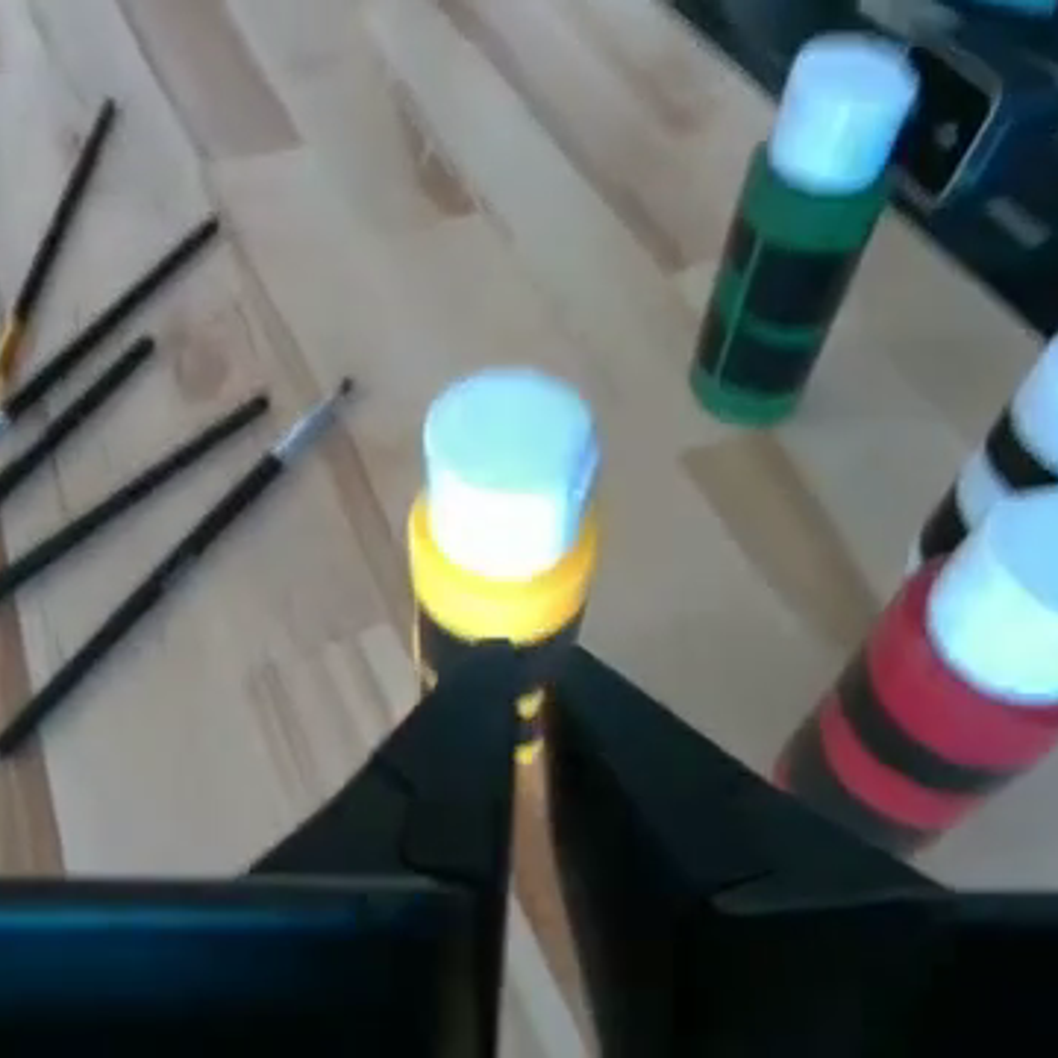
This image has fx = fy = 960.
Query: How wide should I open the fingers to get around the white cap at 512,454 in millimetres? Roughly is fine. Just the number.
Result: 25
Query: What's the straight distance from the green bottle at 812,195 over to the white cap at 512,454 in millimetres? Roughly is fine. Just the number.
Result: 126
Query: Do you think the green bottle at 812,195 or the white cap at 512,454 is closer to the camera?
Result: white cap
